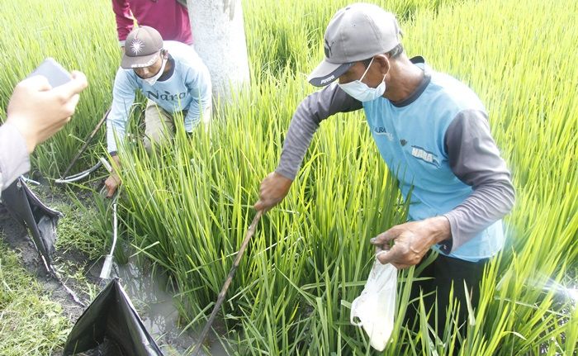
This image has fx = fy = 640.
Which is more close to camera, the man wearing face mask @ (161,90) or the white face mask @ (363,88)?
Options: the man wearing face mask | the white face mask
the white face mask

Could you check if the gray baseball cap @ (355,40) is closer to the camera than 0.9 m?
Options: No | Yes
No

In terms of depth, which comes first from the camera: the dark trousers @ (442,287) or the white plastic bag @ (376,305)?
Options: the dark trousers | the white plastic bag
the white plastic bag

Is distance camera to the point at (163,67) smaller than 6.1 m?
Options: No | Yes
Yes

what is distance of the point at (321,221) to the camera
Options: 2.12 m | 0.64 m | 0.95 m | 1.42 m
2.12 m

